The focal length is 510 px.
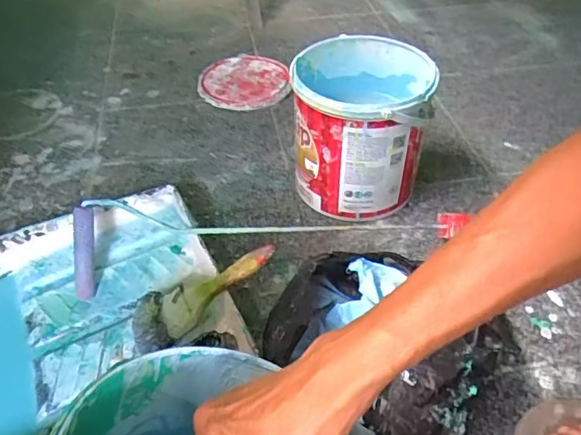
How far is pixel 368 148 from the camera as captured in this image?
0.63 m

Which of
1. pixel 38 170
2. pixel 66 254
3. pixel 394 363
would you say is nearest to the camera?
pixel 394 363

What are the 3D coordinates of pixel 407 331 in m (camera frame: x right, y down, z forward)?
(0.059, 0.057, 0.257)

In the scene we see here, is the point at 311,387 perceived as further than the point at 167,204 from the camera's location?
No

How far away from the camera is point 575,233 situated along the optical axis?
0.26 m

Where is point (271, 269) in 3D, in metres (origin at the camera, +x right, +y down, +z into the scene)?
(-0.024, 0.067, 0.666)

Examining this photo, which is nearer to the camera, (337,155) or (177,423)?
(177,423)

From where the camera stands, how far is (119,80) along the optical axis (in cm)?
103.0

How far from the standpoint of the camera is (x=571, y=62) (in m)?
1.05

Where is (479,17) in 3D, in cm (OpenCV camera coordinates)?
(44.1, -46.7, 119.0)

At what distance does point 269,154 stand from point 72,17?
778mm

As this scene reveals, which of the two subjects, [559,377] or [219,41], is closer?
[559,377]

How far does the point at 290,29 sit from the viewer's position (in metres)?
1.17

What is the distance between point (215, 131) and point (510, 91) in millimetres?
562

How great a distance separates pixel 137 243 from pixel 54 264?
103 millimetres

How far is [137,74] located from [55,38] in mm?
287

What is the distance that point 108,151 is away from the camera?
858 mm

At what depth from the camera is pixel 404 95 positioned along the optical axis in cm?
74.7

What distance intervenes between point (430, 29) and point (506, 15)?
20.2 cm

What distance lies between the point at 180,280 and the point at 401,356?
0.40m

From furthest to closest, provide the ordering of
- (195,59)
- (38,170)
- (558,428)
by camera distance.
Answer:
(195,59), (38,170), (558,428)

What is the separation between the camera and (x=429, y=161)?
0.80m

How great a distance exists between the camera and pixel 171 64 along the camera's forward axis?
108.0cm
